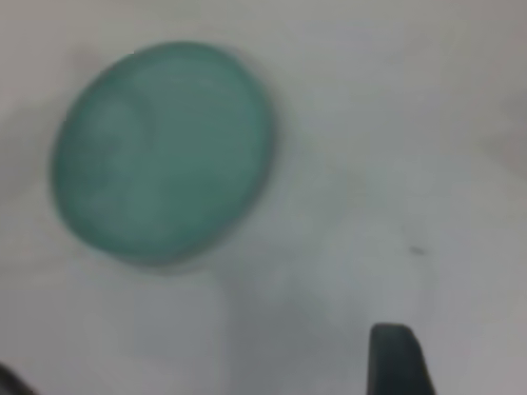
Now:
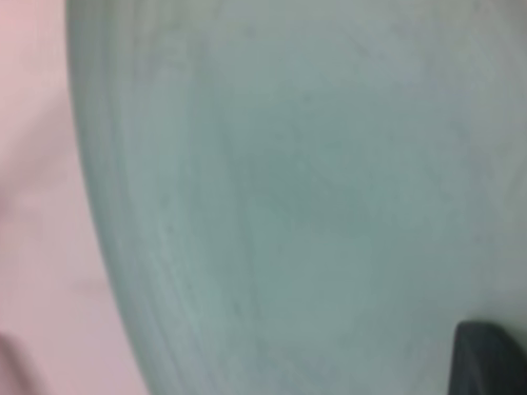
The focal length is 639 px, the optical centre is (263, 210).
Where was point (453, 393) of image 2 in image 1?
on the gripper
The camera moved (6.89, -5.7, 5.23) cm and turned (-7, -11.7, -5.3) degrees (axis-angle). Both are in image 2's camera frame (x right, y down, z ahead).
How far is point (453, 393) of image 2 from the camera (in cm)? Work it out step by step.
Same point in image 1: it moves with the camera, so can't triangulate
Depth ~ 12.4 cm
